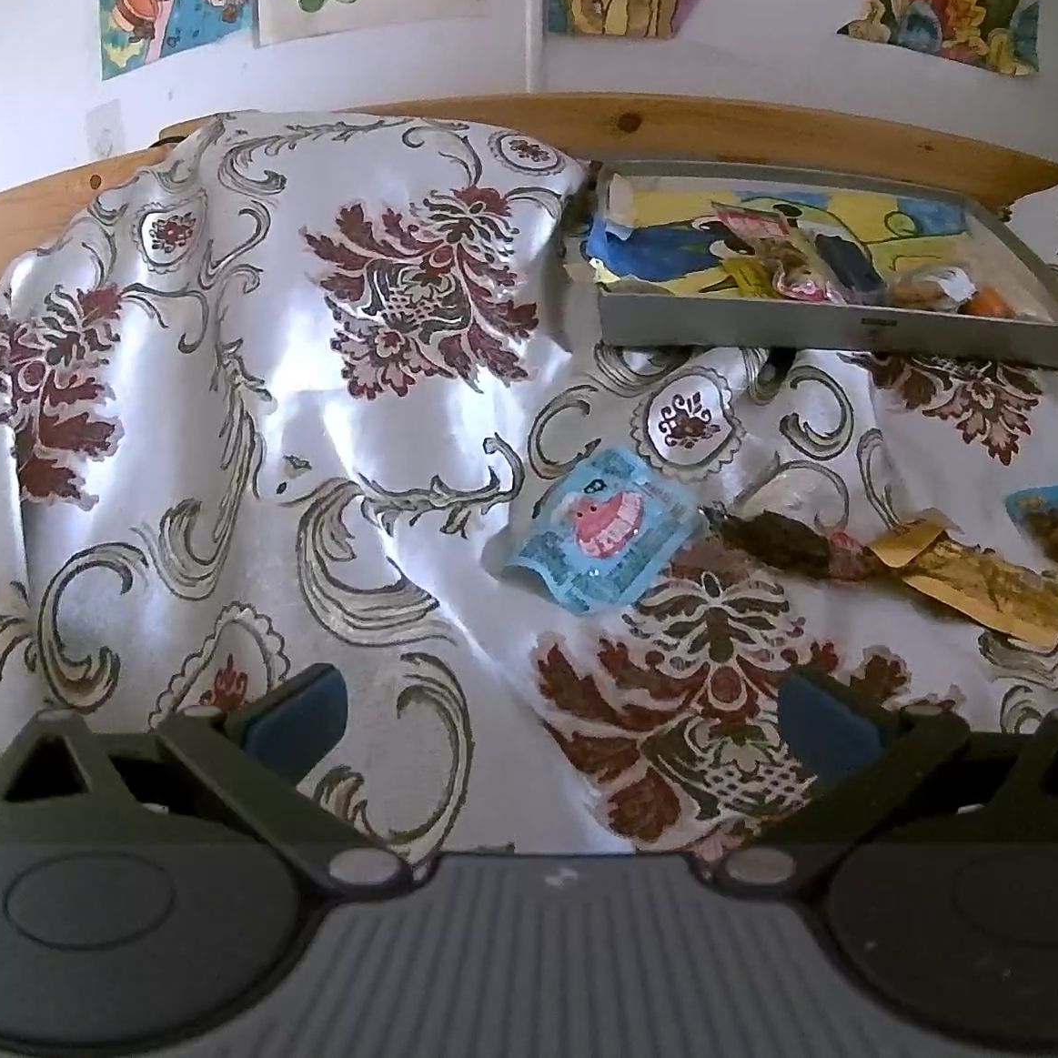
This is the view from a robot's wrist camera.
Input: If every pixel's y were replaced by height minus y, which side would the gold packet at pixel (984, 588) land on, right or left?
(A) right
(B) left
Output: A
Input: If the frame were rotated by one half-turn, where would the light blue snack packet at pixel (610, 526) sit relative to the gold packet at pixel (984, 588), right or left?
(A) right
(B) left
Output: A
